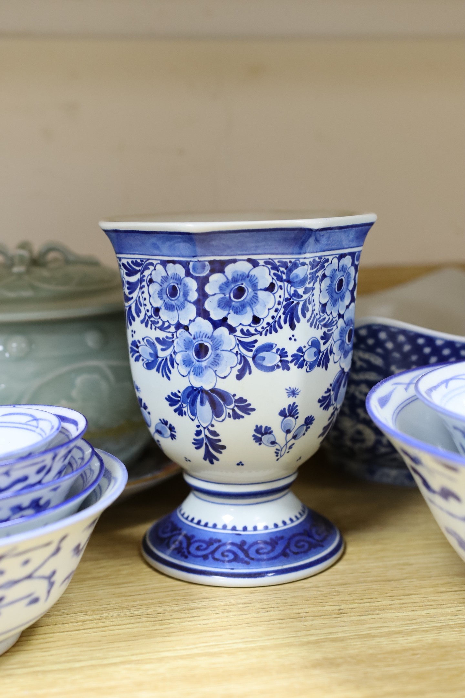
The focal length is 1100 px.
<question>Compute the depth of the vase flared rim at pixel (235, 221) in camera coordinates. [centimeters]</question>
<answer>53.1 centimeters.</answer>
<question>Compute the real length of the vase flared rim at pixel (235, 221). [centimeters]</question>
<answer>13.1 centimeters.</answer>
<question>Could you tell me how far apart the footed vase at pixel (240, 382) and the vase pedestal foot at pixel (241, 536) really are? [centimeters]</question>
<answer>8.6 centimeters.</answer>
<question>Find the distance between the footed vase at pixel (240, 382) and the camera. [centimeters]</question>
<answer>51.9 centimeters.</answer>
